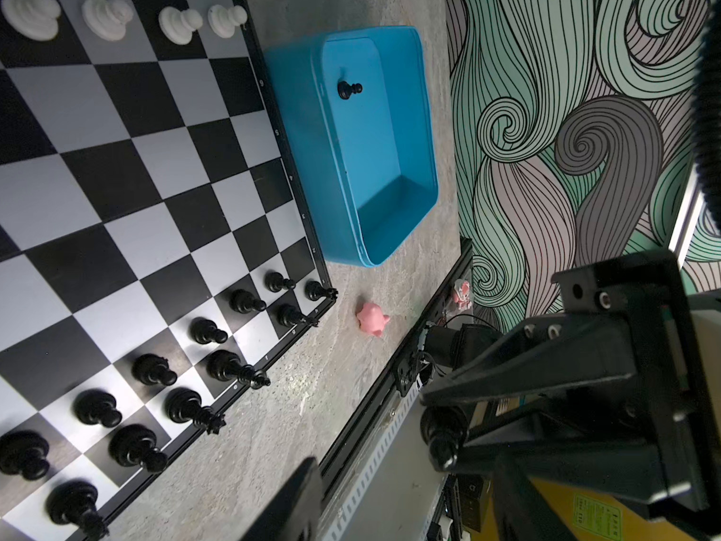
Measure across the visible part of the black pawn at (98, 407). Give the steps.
Actual size ≈ 2.3 cm
Edges: (74, 404), (117, 411)
Size in pixels = √((117 − 74)² + (411 − 404)²) = 44 px
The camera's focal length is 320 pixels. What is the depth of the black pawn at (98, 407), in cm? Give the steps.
Depth = focal length × actual size ÷ size in pixels = 320 × 2.3 ÷ 44 = 16.7 cm
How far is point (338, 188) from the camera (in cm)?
27.4
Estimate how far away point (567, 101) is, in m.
0.582
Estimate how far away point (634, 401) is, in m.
0.118
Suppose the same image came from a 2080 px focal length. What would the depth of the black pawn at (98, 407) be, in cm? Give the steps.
Depth = focal length × actual size ÷ size in pixels = 2080 × 2.3 ÷ 44 = 108.7 cm
